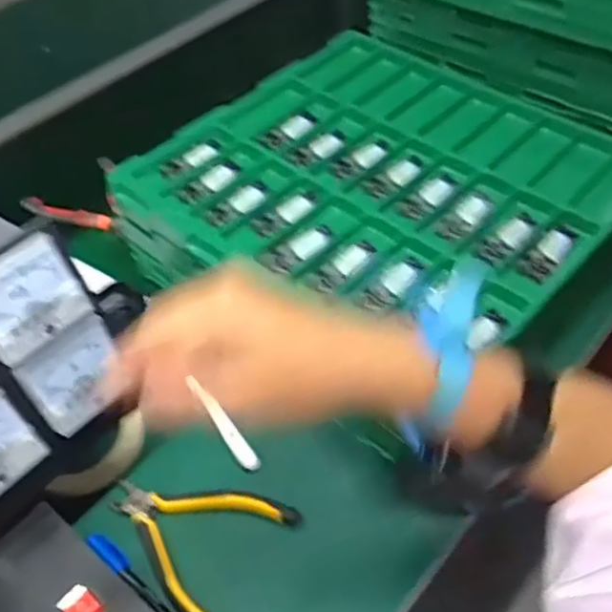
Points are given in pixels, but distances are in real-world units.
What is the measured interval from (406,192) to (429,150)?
0.056 meters

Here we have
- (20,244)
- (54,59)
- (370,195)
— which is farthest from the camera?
(54,59)

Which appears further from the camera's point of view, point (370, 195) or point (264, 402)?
point (370, 195)

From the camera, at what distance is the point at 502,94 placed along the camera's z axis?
2.383 ft

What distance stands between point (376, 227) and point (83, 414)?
30.0 centimetres

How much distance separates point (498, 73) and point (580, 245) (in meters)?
0.322

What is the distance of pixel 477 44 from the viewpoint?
789 millimetres

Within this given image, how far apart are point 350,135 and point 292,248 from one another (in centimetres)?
17.9

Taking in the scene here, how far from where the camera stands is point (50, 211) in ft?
2.485

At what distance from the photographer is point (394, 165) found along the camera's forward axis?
2.142 feet

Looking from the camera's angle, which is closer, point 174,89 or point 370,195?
point 370,195

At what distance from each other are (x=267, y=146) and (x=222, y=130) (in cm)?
5.8

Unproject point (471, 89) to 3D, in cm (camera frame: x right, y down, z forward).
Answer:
(18.4, -24.1, 72.9)

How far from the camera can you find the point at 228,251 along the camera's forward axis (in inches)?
22.18

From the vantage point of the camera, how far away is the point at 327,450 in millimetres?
530

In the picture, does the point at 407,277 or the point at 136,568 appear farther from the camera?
the point at 407,277

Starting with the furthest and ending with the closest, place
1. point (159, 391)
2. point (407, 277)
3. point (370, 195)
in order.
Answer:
point (370, 195) > point (407, 277) > point (159, 391)

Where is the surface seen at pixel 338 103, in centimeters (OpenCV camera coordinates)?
(3.6, -22.4, 72.4)

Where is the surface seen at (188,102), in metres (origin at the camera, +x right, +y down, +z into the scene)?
(-0.206, -0.355, 1.138)

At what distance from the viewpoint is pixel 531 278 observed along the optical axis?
539 millimetres

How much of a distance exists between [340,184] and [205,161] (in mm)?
140

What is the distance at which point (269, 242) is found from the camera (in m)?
0.570

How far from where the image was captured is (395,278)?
53.4cm
